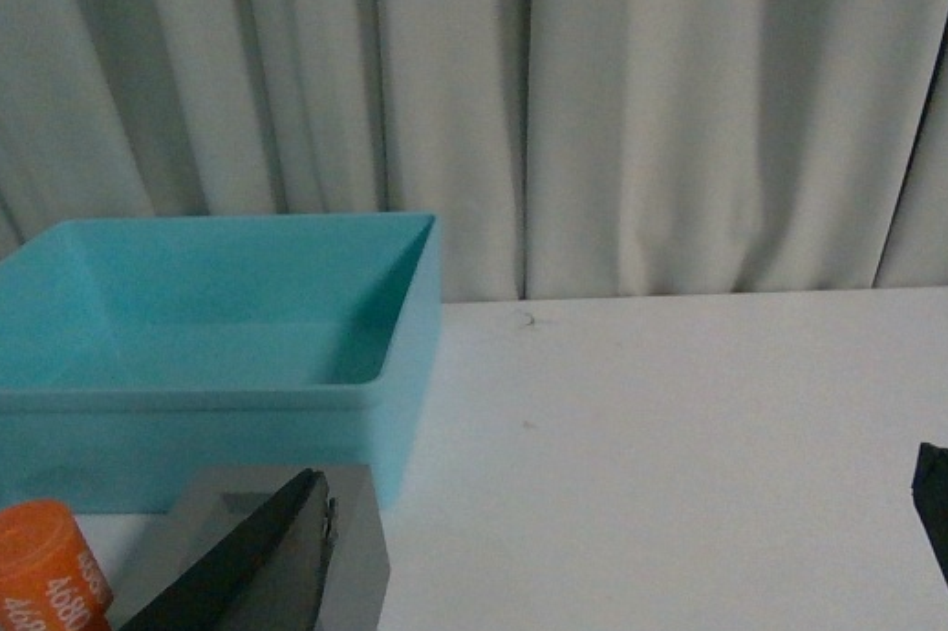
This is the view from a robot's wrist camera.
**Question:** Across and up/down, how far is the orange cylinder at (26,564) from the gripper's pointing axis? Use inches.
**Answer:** Left 9.1 inches and down 7.3 inches.

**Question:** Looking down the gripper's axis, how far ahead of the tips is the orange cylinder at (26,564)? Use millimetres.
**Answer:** 143 millimetres.

